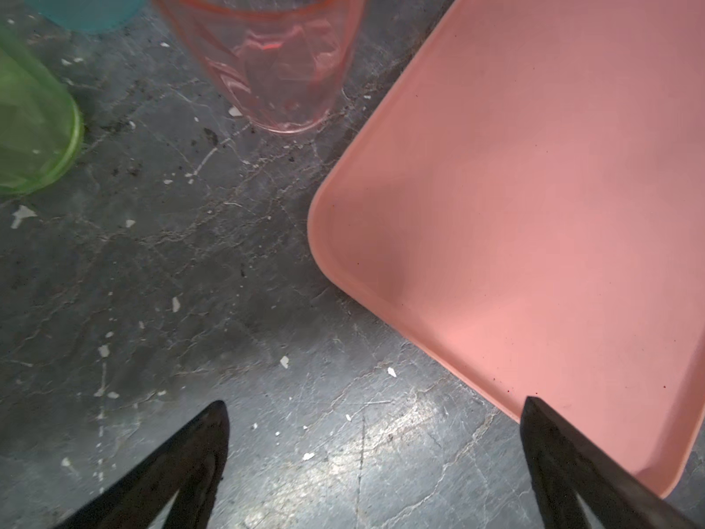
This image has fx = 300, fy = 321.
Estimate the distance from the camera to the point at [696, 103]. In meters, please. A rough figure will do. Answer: 0.20 m.
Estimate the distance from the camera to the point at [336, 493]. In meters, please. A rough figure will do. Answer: 0.16 m.
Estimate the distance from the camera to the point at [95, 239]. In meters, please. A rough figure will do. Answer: 0.16 m.
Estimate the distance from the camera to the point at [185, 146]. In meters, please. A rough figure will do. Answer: 0.17 m.
